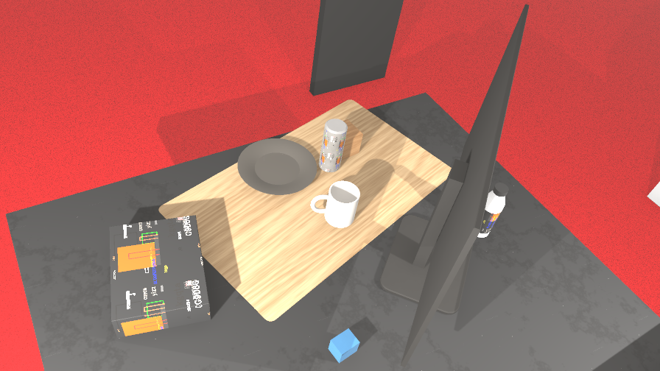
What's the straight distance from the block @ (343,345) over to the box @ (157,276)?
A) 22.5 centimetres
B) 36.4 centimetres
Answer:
B
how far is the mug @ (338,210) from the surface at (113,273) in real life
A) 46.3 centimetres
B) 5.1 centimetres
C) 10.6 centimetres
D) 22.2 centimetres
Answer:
A
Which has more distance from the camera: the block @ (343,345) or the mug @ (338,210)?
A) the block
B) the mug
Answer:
B
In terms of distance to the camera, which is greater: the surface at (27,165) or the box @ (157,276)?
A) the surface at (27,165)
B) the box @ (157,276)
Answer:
A
